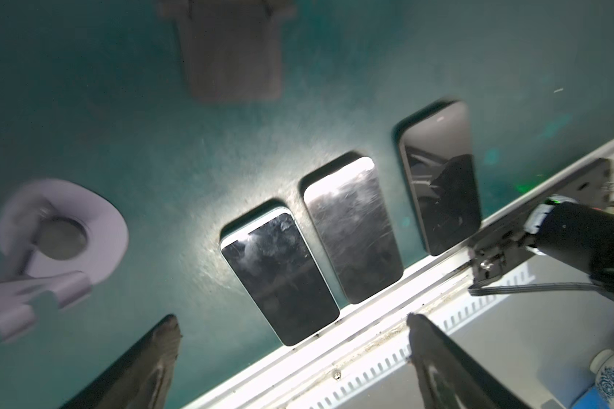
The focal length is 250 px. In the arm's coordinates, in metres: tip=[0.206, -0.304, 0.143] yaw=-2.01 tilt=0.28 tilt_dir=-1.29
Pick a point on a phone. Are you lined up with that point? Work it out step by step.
Phone: at (266, 253)
Spot straight below the gripper: (259, 209)
Error right in the picture ~ 0.004 m
Error up in the picture ~ -0.040 m
Picture right, in the arm's axes = (cos(yaw), sin(yaw)) = (cos(-2.01), sin(-2.01)) = (-0.425, -0.905)
Picture up, in the arm's axes = (-sin(yaw), cos(yaw)) = (0.905, -0.425)
Move = error right * picture right + error up * picture up = 0.004 * (-0.425, -0.905) + (-0.040) * (0.905, -0.425) = (-0.038, 0.013) m
Target = tip + move = (0.206, -0.304) + (-0.038, 0.013) = (0.168, -0.291) m
Distance to move = sqrt((-0.038)**2 + 0.013**2) = 0.040 m
Lined up (within 0.02 m)? 0.040 >= 0.02, so no
